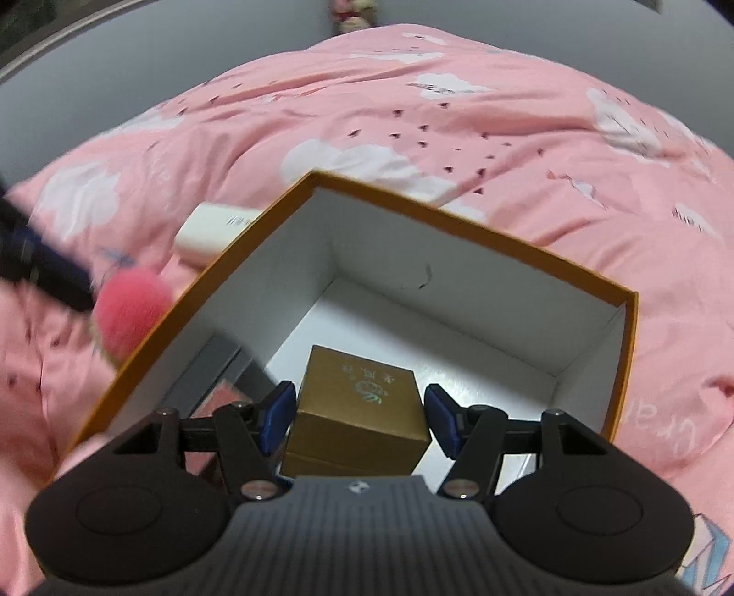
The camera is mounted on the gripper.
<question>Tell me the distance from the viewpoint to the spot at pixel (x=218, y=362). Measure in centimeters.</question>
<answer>18.8</answer>
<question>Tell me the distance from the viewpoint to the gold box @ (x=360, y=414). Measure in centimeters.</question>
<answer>12.4</answer>
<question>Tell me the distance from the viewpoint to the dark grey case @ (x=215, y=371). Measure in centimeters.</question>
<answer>18.4</answer>
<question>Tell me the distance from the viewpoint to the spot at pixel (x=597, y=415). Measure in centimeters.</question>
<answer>12.9</answer>
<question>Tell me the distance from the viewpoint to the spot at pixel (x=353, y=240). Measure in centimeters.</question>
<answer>25.3</answer>
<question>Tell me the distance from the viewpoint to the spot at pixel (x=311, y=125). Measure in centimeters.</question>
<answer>36.5</answer>
